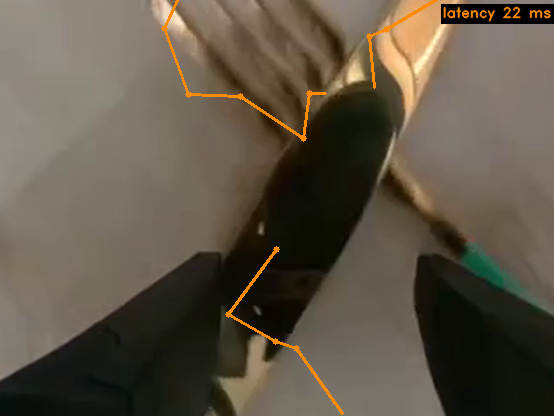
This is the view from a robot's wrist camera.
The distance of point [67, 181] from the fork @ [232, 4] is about 0.046 m.
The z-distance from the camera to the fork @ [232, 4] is 0.103 m.
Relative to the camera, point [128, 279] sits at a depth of 0.112 m.
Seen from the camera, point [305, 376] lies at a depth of 0.113 m.
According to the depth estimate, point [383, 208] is 0.109 m from the camera.
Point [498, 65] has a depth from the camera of 0.105 m.
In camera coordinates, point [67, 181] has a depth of 0.109 m.
